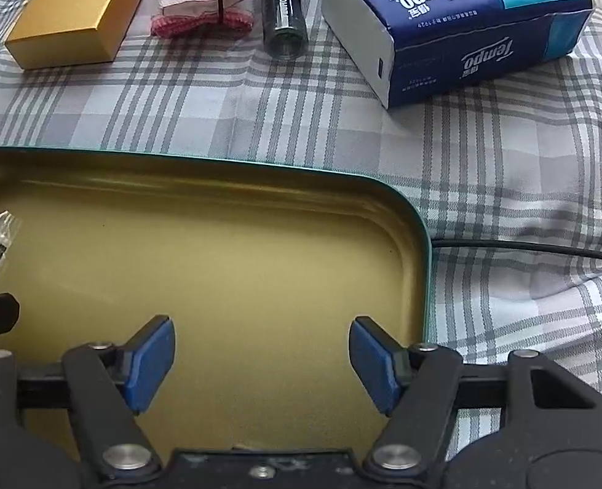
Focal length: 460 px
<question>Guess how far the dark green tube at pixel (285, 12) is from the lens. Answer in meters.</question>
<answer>0.265 m.</answer>
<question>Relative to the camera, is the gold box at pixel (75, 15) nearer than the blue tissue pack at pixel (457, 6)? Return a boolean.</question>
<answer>false</answer>
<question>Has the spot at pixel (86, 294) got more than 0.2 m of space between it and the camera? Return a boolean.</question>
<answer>true</answer>
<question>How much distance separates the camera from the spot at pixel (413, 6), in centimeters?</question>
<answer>That's 21.6 cm.</answer>
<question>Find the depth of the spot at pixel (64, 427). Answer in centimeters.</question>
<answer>Roughly 19.3 cm.</answer>
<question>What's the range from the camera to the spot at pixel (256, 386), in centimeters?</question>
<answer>22.1 cm or so.</answer>
